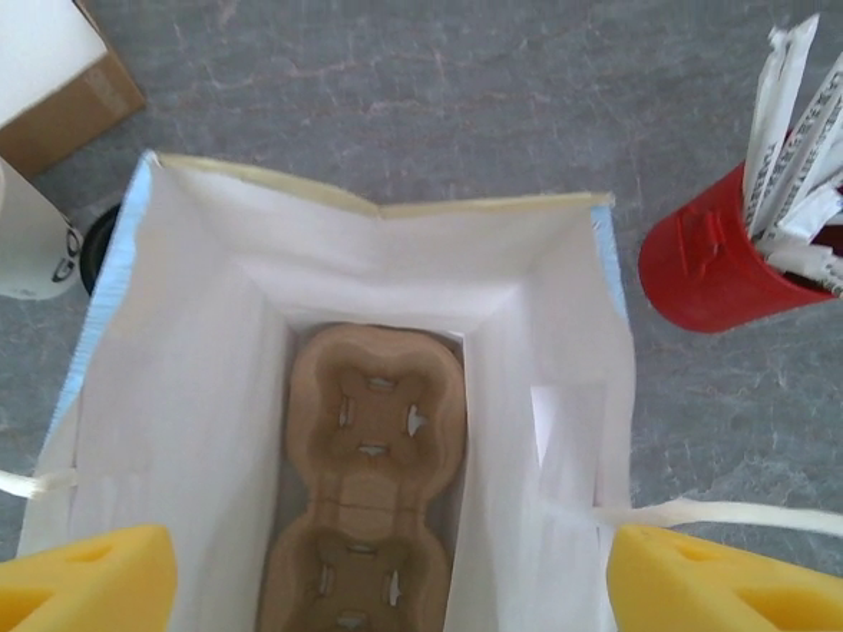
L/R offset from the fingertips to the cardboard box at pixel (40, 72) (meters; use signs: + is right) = -0.25
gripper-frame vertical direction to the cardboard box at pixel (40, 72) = up
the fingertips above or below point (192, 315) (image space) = below
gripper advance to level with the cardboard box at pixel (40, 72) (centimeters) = 36
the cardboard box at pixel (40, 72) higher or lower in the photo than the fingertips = higher
